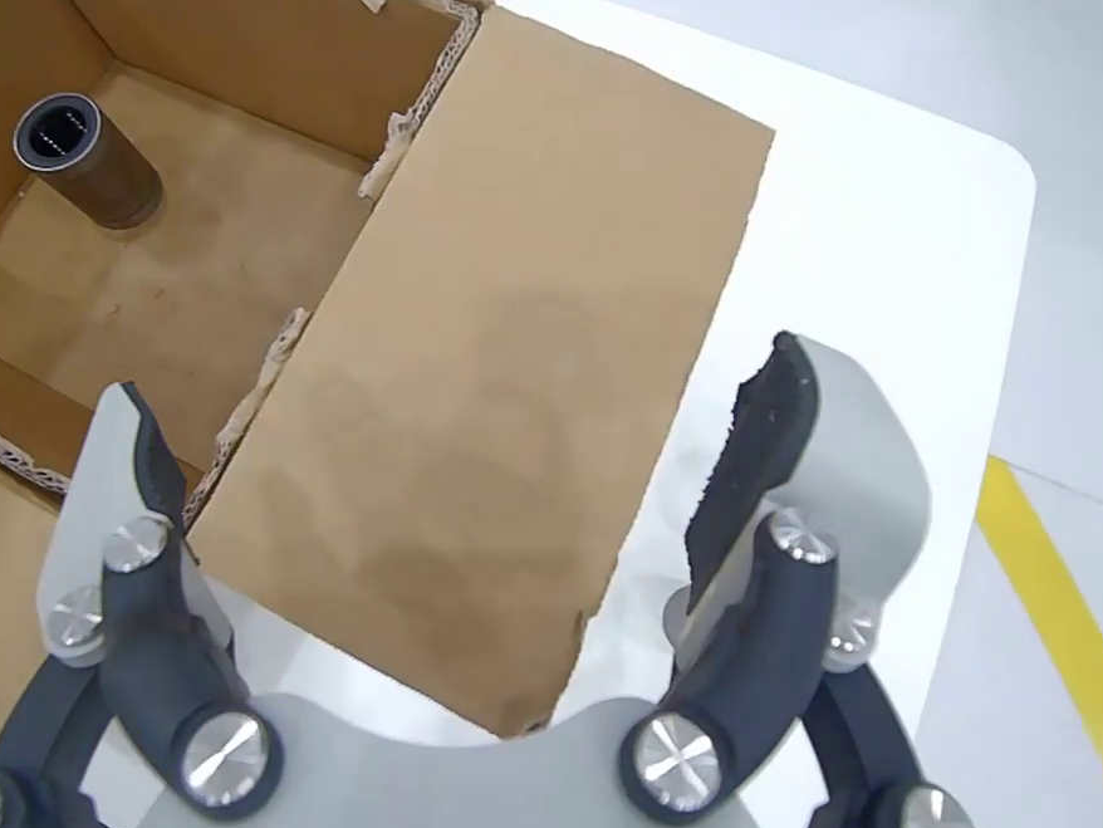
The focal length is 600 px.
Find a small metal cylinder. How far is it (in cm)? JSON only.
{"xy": [65, 138], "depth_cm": 34.3}
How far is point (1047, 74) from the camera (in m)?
1.137
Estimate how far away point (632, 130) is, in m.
0.216
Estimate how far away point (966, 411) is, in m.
0.335
